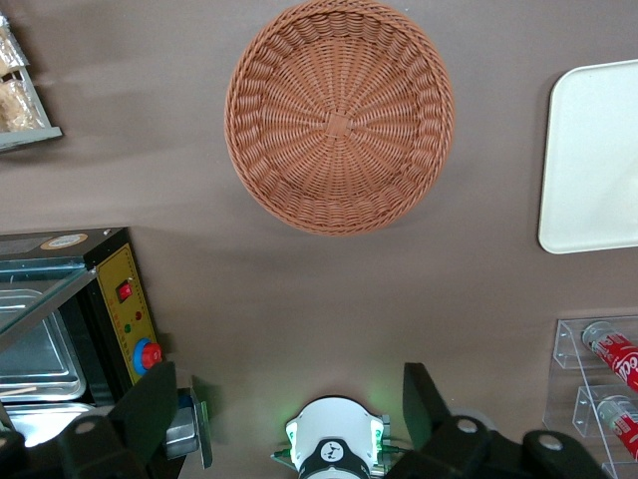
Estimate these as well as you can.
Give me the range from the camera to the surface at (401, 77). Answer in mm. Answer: 503 millimetres.
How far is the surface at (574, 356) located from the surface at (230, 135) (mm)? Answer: 677 millimetres.
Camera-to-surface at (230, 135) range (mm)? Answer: 502 millimetres.
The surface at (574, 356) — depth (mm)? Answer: 673 millimetres.
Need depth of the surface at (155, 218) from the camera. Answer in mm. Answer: 609 millimetres.
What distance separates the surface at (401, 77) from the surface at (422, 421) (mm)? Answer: 477 millimetres.
